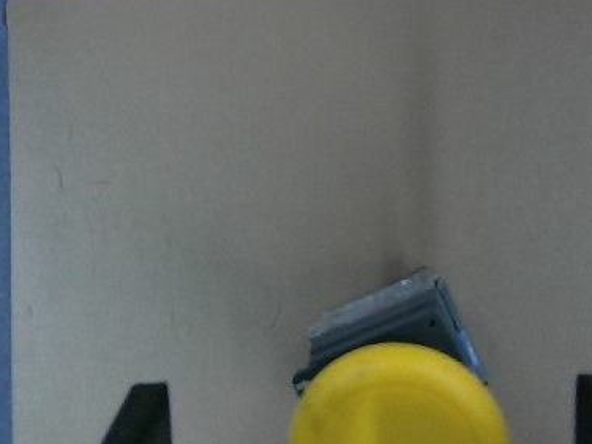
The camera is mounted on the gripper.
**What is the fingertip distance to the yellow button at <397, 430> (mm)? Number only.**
33

